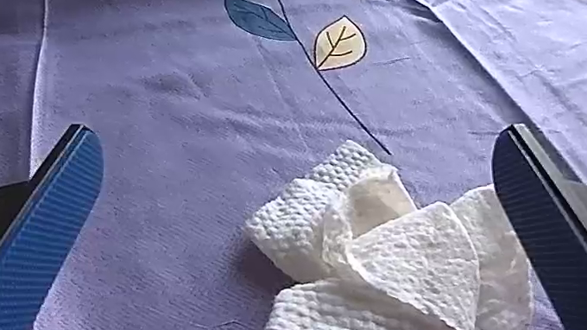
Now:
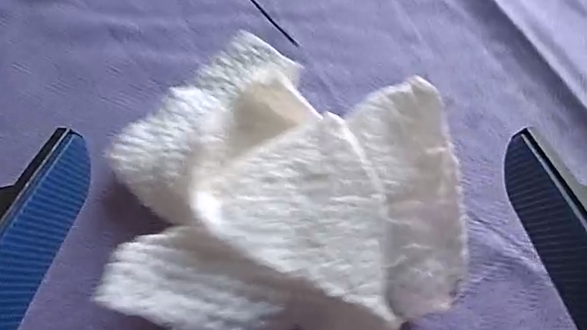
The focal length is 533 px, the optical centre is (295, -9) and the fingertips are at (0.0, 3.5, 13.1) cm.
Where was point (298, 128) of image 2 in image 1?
[415, 212]
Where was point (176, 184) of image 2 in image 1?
[309, 250]
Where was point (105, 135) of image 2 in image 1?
[240, 210]
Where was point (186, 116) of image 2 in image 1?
[310, 200]
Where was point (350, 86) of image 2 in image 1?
[434, 190]
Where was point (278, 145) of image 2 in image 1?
[399, 223]
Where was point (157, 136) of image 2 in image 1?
[287, 213]
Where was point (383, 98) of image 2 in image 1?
[476, 193]
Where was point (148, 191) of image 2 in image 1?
[283, 255]
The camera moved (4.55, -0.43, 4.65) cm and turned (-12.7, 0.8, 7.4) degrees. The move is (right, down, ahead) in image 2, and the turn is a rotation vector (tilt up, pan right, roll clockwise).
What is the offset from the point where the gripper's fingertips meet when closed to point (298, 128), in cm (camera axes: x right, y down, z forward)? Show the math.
In image 1: (415, 212)
Lens distortion: too large to triangulate
Depth by eye ≈ 13.6 cm
Right of the camera = (x − centre x) × depth / focal length = (298 − 295) × 13.6 / 533 = 0.1 cm
Down from the camera = (y − centre y) × depth / focal length = (128 − (-9)) × 13.6 / 533 = 3.5 cm
Offset = (right, down, depth) − fingertips = (0.1, 3.5, 13.6) − (0.0, 3.5, 13.1) = (0.1, 0.0, 0.5) cm
Between the fingers? maybe
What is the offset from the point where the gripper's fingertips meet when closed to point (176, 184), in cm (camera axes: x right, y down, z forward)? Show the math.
In image 1: (309, 250)
Lens distortion: too large to triangulate
Depth by eye ≈ 14.0 cm
Right of the camera ≈ -3.3 cm
Down from the camera ≈ 5.4 cm
Offset = (right, down, depth) − fingertips = (-3.3, 5.4, 14.0) − (0.0, 3.5, 13.1) = (-3.3, 1.9, 0.9) cm
Between the fingers? no
